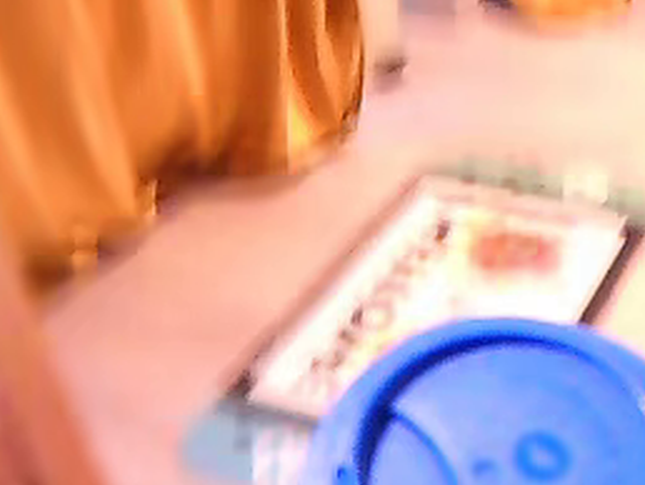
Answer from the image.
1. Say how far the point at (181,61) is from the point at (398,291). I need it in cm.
~50.9 centimetres
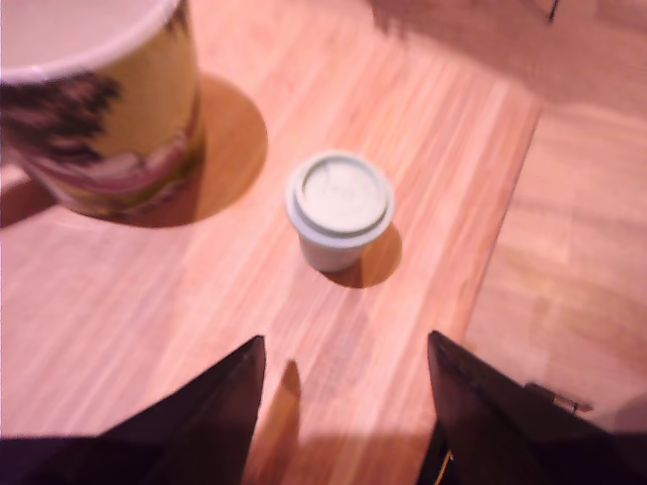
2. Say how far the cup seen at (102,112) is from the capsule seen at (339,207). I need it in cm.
~7.3 centimetres
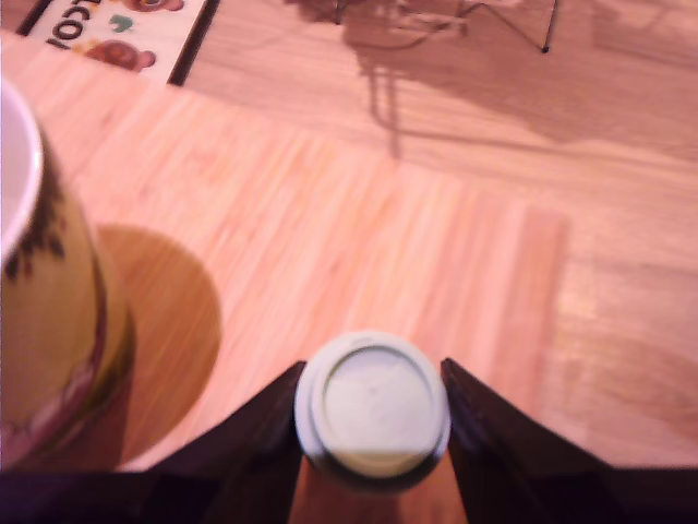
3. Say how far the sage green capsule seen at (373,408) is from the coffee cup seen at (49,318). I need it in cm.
~6.9 centimetres
